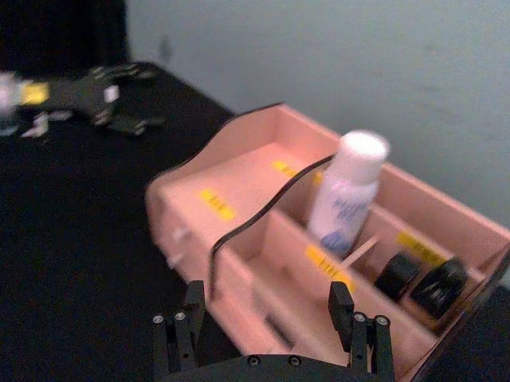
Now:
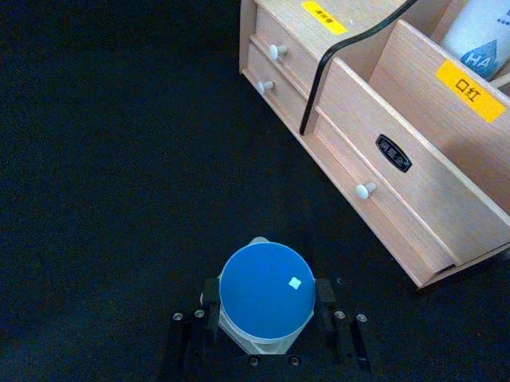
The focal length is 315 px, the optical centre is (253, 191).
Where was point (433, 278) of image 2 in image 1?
out of view
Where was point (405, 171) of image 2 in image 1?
[291, 348]
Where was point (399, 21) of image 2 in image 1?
[271, 213]
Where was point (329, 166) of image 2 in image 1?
[237, 334]
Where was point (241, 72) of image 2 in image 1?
[154, 243]
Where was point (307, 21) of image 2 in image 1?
[202, 211]
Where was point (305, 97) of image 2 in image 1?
[207, 273]
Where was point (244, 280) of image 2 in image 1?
out of view
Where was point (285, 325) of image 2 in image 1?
out of view
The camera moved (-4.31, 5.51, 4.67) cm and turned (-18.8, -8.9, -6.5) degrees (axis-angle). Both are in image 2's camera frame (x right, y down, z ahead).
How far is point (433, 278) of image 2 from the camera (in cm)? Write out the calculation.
In image 1: out of view, so can't triangulate
Depth ≈ 22.1 cm
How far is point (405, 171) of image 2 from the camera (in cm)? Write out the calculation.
In image 1: (291, 348)
Lens distortion: small
Without the rotation = (291, 348) rotated by (18.8, 8.9, 6.5) degrees = (325, 241)
Disparity in x = 325 - 405 = -80 px
Pixels from centre = 325 - 253 = 72 px
Depth = (focal length · move right - pixels from centre · move ahead) / disparity = (315 · (-4.31) - 72 · 4.67) / (-80) = (-1357.65 - 336.24) / (-80) = -1693.89 / (-80) = 21.2 cm
